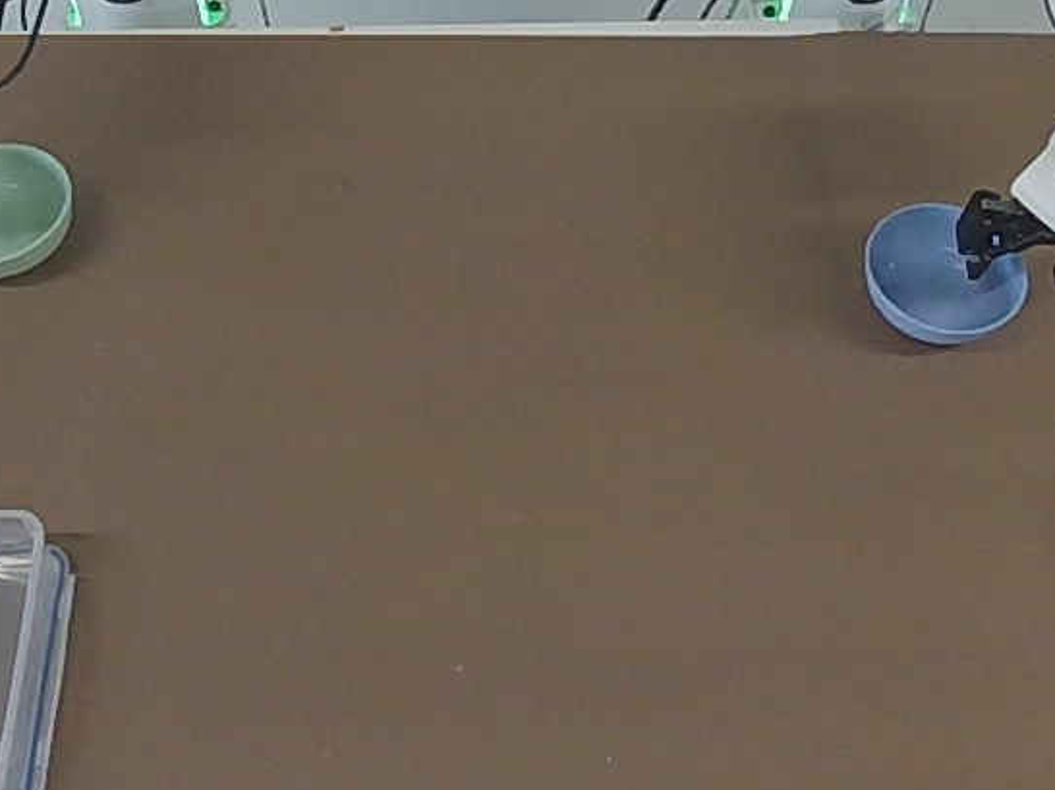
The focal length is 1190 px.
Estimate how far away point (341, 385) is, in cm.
100.0
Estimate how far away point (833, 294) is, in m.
1.067
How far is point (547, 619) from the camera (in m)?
0.889
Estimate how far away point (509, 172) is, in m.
1.140
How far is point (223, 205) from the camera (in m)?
1.108
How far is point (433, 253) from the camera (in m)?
1.083
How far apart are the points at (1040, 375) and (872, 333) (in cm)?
14.3
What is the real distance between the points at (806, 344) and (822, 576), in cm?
21.1
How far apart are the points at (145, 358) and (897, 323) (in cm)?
64.7
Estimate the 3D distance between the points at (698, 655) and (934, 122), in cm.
60.3
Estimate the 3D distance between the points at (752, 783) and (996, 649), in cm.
21.3
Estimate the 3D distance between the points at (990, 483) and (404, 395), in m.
0.483
